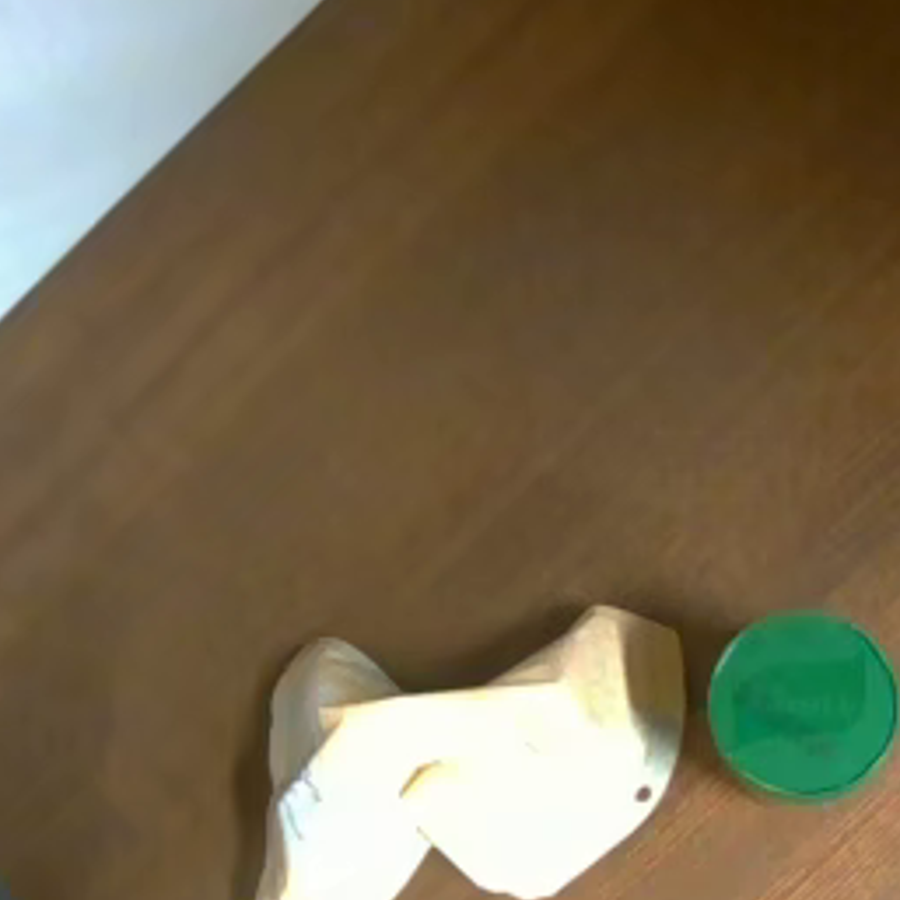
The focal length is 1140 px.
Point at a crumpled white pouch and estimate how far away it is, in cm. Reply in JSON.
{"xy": [457, 786], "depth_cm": 45.2}
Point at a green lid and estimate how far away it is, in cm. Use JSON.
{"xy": [803, 705], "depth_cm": 39.9}
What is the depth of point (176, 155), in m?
0.62
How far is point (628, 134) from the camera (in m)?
0.56
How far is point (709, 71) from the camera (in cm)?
55.7
